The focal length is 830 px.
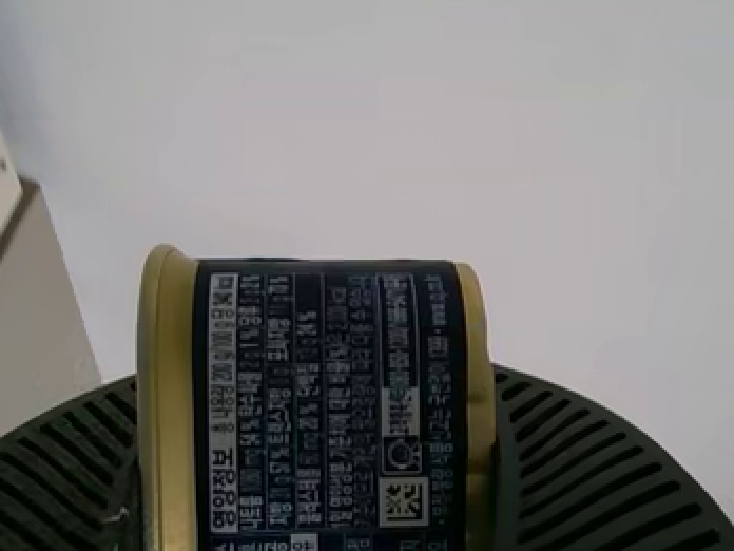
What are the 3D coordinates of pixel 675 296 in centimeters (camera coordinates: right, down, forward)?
(33.5, 2.4, 88.6)

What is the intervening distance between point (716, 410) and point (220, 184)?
681 mm

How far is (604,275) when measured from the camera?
86.7 cm

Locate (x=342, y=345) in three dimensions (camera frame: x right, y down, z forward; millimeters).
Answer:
(-3, 9, 108)

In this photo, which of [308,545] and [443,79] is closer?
[308,545]

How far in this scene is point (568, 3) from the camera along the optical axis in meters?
0.62

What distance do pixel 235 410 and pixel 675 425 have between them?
3.571 feet

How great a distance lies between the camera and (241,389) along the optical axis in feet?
0.35

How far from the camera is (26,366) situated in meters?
1.20

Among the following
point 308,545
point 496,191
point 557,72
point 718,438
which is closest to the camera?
point 308,545

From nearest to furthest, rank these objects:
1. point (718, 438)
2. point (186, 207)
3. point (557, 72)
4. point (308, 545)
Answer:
point (308, 545)
point (557, 72)
point (186, 207)
point (718, 438)

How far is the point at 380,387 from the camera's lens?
0.354 ft

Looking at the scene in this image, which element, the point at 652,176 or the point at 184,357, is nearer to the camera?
the point at 184,357

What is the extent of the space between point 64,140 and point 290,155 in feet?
0.86

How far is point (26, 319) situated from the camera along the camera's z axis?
3.749 ft

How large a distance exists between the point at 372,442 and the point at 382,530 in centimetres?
1.2

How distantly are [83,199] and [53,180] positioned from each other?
1.50 inches

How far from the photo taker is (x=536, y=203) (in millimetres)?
795

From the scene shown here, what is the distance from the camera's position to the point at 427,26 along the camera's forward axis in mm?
655

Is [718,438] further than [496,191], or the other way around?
[718,438]

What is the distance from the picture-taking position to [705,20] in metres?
0.64

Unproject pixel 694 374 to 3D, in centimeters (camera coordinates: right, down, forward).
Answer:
(39.8, 12.1, 98.5)

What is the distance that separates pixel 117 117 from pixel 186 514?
0.79 m
